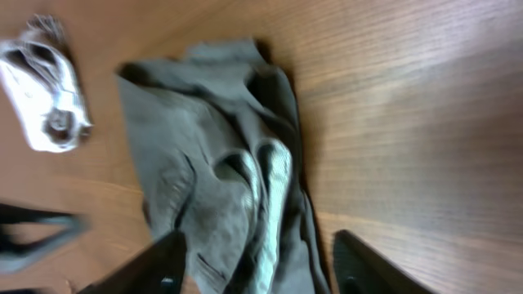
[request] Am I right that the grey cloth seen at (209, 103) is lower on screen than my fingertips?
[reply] No.
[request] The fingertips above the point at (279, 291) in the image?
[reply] Yes.
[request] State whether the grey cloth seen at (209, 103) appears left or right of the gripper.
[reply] Left, as far as I can tell.
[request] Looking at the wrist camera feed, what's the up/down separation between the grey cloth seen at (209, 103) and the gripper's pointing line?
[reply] It's 0.8 cm up.
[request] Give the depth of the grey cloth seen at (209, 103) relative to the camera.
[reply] I'd say 23.3 cm.
